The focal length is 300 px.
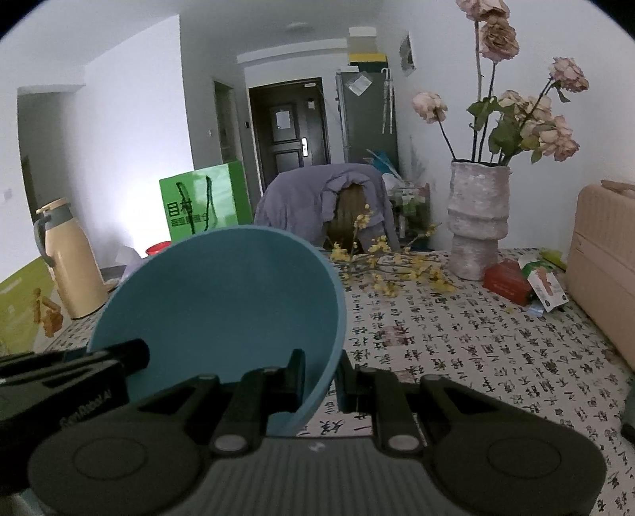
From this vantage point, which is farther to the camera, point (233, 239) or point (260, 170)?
point (260, 170)

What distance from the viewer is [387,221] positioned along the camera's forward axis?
49.29 inches

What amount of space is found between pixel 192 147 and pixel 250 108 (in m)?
2.35

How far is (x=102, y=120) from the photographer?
227.2 centimetres

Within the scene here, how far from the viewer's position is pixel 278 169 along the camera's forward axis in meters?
4.78

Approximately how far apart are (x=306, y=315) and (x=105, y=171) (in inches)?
145.89

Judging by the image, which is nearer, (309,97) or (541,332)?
(541,332)

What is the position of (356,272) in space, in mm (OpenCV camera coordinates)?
(82, -30, 632)

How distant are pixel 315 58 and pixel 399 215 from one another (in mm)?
3610

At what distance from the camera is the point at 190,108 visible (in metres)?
2.40

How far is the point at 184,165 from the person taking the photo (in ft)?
8.47

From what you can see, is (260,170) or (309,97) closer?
(309,97)

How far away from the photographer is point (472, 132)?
1.14 m

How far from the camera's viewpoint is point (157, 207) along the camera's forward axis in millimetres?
2796

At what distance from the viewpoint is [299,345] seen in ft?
0.57

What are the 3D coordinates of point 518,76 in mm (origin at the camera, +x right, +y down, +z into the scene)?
(688, -722, 636)

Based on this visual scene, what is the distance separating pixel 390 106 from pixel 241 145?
2343 millimetres

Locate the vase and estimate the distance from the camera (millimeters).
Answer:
[476, 222], 511 millimeters
